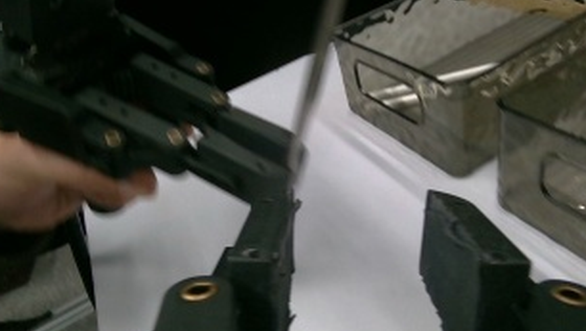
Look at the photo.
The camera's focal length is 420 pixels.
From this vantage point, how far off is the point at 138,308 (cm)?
28.6 cm.

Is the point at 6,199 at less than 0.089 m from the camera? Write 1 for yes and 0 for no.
0

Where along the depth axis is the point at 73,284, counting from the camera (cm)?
125.7 cm.

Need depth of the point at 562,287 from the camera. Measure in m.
0.064 m.

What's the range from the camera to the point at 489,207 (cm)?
26.1 cm.

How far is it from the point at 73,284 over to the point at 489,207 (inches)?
51.5 in.

